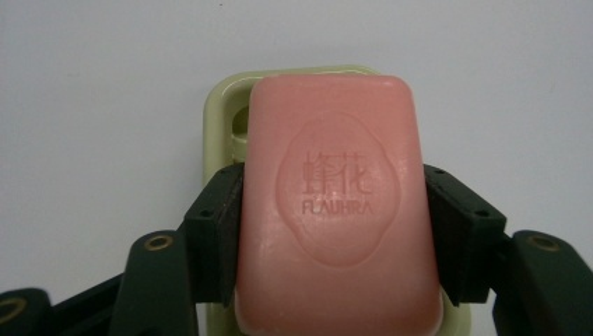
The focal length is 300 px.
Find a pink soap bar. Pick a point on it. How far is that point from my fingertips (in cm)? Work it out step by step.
Where the fingertips would meet: at (322, 188), depth ≈ 11.4 cm
Pink soap bar: at (339, 276), depth ≈ 7.3 cm
Forward = object depth − fingertip depth = 7.3 − 11.4 = -4.1 cm
Right of the fingertips ≈ 0.1 cm
Down from the fingertips ≈ 1.8 cm
Distance = √(forward² + right² + down²) = √((-4.1)² + 0.1² + 1.8²) = 4.5 cm
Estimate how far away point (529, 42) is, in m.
0.195
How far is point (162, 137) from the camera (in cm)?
15.5
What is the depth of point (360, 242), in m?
0.075
